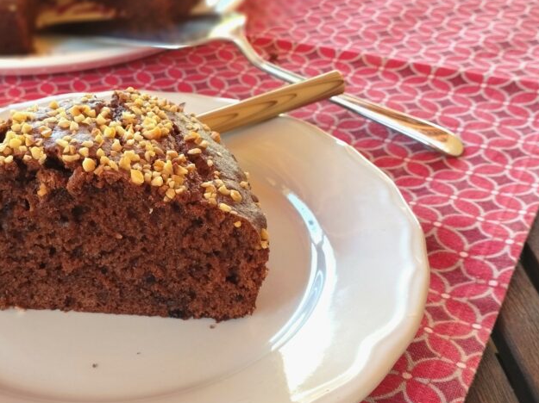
What's the depth of the metal cake server in this frame? In cm, please. Digits only.
52.0
What's the depth of point <70, 342> in this frame? In cm, please. Digits only.
35.7
What's the depth of the slice of chocolate cake in this frame? In cm, please. Digits only.
36.2
